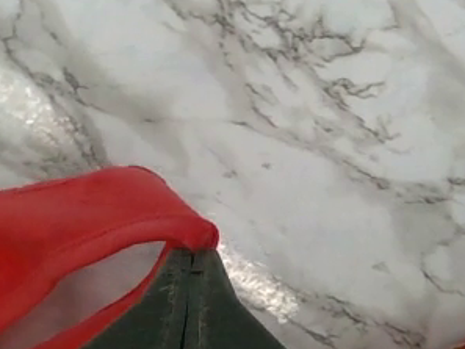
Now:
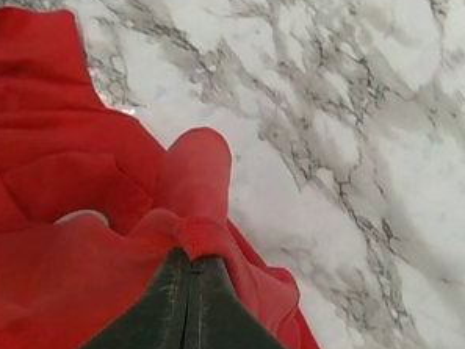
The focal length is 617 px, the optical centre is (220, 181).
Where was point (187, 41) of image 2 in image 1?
out of view
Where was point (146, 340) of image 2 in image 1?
on the gripper
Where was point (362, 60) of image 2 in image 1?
out of view
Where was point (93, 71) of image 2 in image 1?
out of view
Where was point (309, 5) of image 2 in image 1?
out of view
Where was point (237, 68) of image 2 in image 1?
out of view
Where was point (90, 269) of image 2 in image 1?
out of view
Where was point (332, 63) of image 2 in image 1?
out of view
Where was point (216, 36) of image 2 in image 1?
out of view
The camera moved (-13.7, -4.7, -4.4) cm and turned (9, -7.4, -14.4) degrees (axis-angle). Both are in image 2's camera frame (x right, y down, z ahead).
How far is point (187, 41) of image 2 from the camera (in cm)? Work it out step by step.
In image 1: out of view, so can't triangulate
Depth by eye ≈ 42.4 cm
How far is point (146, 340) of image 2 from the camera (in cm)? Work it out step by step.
In image 1: it moves with the camera, so can't triangulate
Depth by eye ≈ 9.1 cm
